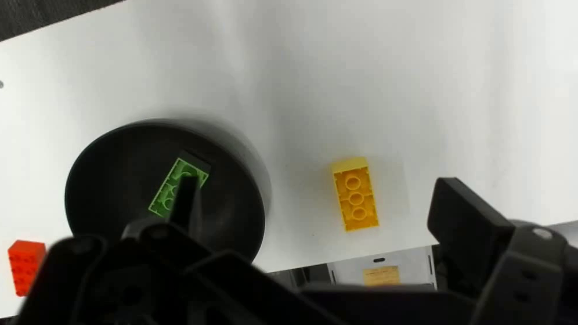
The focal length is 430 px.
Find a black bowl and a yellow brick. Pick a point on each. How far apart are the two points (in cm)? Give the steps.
Black bowl: at (112, 172), depth ≈ 39.5 cm
Yellow brick: at (355, 198), depth ≈ 39.4 cm
Offset across the image ≈ 22.6 cm
Depth offset = 39.5 - 39.4 = 0.1 cm
Total distance = √(offset across the image² + depth offset²) = √(22.6² + 0.1²) = 22.6 cm
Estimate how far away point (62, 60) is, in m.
0.382
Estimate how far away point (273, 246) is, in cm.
43.0
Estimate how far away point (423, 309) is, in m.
0.090
